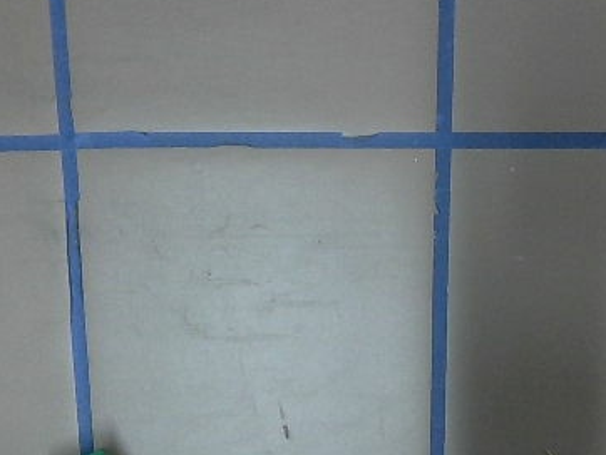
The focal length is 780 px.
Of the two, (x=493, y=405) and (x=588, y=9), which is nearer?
(x=588, y=9)

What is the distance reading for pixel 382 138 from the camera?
0.496m

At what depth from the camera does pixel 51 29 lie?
519 millimetres

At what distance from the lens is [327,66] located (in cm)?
49.6

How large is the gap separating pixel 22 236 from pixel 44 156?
5.5 cm

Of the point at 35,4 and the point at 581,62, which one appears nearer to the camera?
the point at 581,62

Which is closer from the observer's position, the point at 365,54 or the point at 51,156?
the point at 365,54

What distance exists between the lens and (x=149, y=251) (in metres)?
0.525

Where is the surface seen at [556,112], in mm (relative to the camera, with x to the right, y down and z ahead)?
(157, -71, 478)

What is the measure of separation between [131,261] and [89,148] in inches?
3.03

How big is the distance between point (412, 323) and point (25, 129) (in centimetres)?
27.7

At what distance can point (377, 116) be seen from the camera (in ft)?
1.622

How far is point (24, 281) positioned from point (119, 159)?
0.106 m

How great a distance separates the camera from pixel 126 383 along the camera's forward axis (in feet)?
1.760

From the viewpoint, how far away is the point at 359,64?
1.618 ft

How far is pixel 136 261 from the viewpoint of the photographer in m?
0.527

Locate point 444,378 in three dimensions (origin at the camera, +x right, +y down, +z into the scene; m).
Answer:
(0.093, 0.100, 0.505)

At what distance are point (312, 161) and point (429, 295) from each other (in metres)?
0.114

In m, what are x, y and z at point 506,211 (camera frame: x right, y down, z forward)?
(0.129, -0.010, 0.488)

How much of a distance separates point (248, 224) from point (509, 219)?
16.7 cm

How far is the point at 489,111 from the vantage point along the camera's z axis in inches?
19.06
